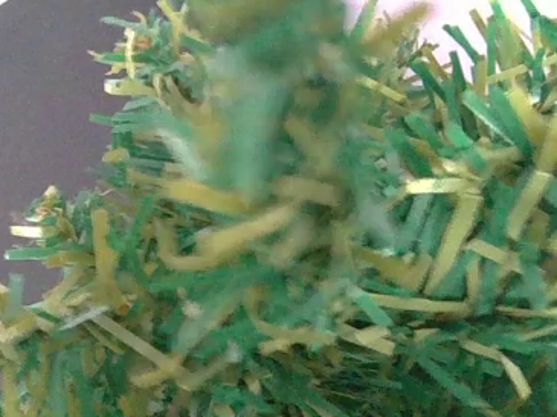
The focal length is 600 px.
How far back from the lens is pixel 3,277 (cm)? Digits only. 37.1
From the camera's point of view, which is nearer: pixel 173,57 or pixel 510,251? pixel 510,251
From this vantage point, how far off is pixel 92,330 (cm)? Digits only. 8.9
How far do you reckon pixel 2,278 is from pixel 69,48 (cm)? Digits only. 19.2
Is the distance from the camera to pixel 69,48 smaller than the distance from the camera to pixel 452,266? Nope.
